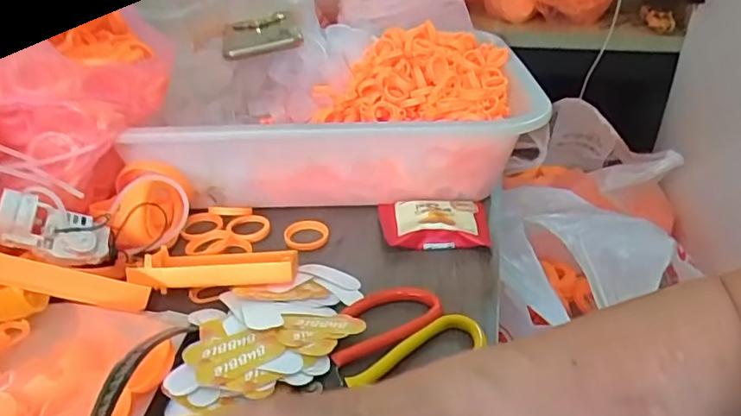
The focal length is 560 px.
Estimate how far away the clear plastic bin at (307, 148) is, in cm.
52.9
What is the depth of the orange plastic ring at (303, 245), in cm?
44.3
